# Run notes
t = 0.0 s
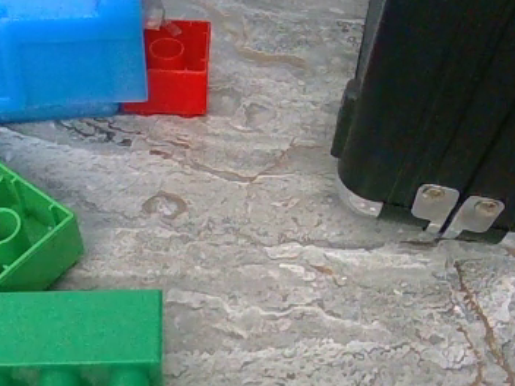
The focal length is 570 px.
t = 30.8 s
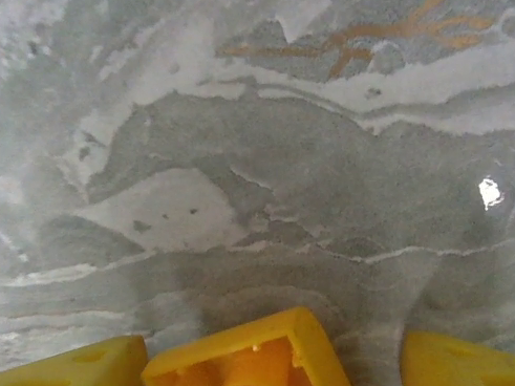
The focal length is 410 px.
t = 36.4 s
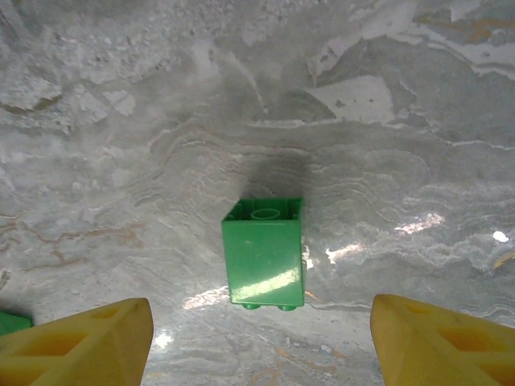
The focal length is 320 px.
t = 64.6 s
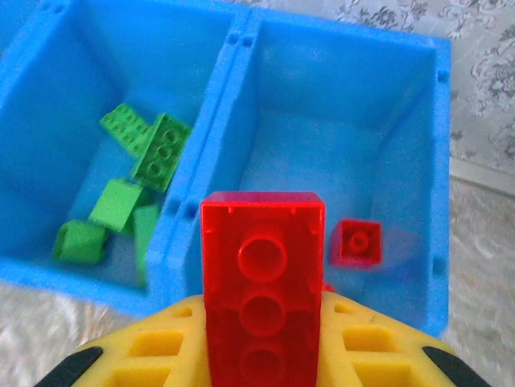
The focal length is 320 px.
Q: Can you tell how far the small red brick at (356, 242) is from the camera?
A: 24.8 cm
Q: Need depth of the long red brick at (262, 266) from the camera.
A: 7.1 cm
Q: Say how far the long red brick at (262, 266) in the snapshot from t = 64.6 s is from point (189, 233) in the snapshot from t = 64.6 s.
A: 11.2 cm
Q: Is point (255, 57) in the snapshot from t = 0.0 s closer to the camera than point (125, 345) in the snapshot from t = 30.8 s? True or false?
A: false
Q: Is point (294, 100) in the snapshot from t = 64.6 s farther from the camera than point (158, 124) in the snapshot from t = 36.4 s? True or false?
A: true
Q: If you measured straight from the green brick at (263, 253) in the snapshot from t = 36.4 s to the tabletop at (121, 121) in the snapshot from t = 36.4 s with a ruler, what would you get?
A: 9.7 cm
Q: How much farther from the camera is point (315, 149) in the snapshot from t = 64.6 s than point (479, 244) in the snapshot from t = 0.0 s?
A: 12.7 cm
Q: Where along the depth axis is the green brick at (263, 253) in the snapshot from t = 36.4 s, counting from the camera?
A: 12.7 cm
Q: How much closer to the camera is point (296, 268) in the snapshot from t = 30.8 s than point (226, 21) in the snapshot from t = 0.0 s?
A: 17.3 cm
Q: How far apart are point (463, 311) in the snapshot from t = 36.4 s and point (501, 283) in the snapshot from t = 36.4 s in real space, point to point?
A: 2.1 cm
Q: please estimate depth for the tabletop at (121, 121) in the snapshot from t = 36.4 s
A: 15.5 cm
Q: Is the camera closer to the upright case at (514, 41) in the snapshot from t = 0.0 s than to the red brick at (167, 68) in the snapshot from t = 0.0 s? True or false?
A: true
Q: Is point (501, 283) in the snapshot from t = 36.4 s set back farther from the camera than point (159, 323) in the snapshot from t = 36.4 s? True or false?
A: false
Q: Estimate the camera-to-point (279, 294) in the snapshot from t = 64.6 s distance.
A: 7.1 cm
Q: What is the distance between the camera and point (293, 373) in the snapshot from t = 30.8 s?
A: 8.8 cm
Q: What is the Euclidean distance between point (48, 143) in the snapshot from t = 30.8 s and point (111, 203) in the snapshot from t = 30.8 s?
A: 1.8 cm
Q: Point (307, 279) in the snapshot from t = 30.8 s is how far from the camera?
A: 9.1 cm
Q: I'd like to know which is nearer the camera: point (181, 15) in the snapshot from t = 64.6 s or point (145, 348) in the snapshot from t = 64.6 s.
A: point (145, 348) in the snapshot from t = 64.6 s
